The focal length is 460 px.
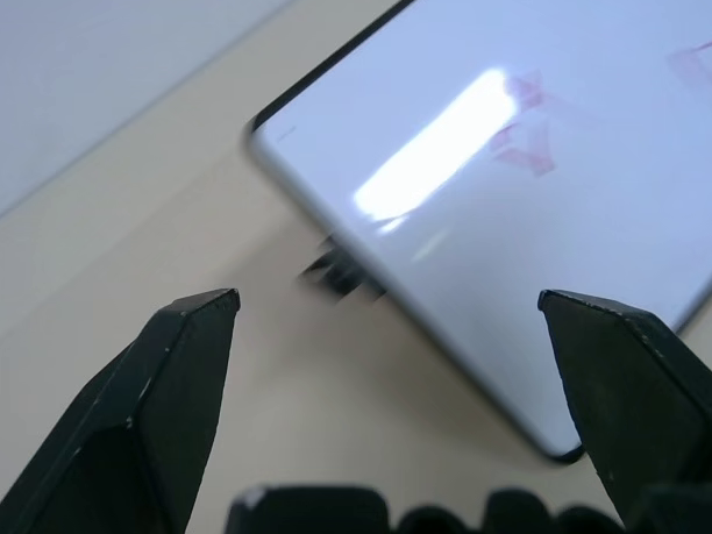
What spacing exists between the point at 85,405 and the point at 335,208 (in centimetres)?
13.1

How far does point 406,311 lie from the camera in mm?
174

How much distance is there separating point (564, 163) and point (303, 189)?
4.25 inches

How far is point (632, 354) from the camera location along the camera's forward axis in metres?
0.073

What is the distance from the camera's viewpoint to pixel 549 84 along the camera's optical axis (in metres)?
0.195

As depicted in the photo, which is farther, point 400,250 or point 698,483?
point 400,250

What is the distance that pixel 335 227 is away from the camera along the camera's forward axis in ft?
0.597

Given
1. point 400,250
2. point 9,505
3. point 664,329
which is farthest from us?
point 400,250

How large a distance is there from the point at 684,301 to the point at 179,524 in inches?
7.48

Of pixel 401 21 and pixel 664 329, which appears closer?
pixel 664 329

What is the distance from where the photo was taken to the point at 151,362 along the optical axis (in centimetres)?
6.7

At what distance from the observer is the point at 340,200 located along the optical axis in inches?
7.21

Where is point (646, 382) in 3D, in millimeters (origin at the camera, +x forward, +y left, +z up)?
(71, -45, -18)

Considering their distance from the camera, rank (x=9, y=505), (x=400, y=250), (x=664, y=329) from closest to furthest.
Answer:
(x=9, y=505), (x=664, y=329), (x=400, y=250)

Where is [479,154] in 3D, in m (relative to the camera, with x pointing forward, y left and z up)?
(0.188, -0.051, 0.046)

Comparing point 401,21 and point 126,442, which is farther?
point 401,21

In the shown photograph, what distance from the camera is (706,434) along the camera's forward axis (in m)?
0.061

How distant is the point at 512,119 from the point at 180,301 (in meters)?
0.159

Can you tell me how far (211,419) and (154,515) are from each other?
0.064 ft

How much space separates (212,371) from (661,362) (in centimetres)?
7.5

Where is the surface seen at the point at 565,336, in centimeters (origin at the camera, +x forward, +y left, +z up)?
(9.6, -4.4, -1.5)

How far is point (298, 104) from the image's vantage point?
7.44 inches

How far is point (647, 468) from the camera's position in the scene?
0.231 feet
